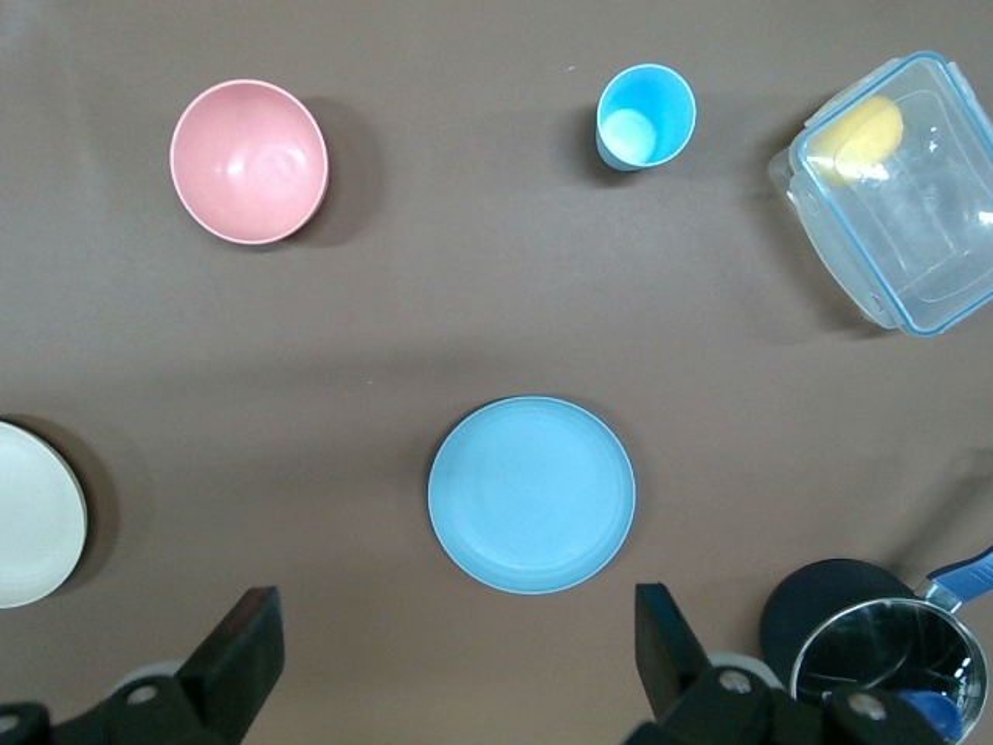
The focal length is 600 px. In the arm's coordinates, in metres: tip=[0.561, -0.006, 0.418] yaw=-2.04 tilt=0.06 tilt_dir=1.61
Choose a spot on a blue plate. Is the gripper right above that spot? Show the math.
Blue plate: at (532, 477)
Where the gripper would land: (508, 373)
Error right in the picture ≈ 0.023 m
Error up in the picture ≈ -0.103 m
Picture right, in the arm's axes = (cos(yaw), sin(yaw)) = (cos(-2.04), sin(-2.04)) = (-0.452, -0.892)
Picture up, in the arm's axes = (-sin(yaw), cos(yaw)) = (0.892, -0.452)
Move = error right * picture right + error up * picture up = 0.023 * (-0.452, -0.892) + (-0.103) * (0.892, -0.452) = (-0.102, 0.026) m
Target = tip + move = (0.561, -0.006) + (-0.102, 0.026) = (0.459, 0.020) m
Distance to move = sqrt((-0.102)^2 + 0.026^2) = 0.105 m
Lined up (within 0.02 m)? 0.105 >= 0.02, so no
